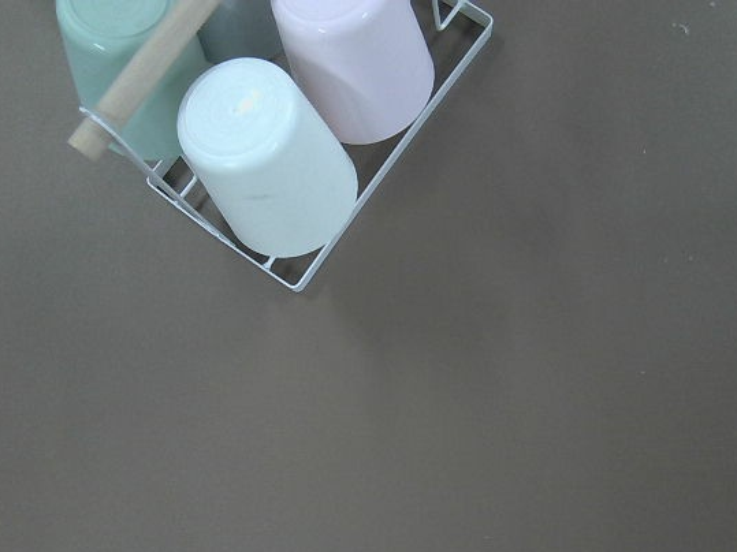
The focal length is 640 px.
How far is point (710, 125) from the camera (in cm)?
41.1
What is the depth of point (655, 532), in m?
0.382
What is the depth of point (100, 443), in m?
0.420
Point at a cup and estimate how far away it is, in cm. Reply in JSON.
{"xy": [260, 149], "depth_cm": 26.7}
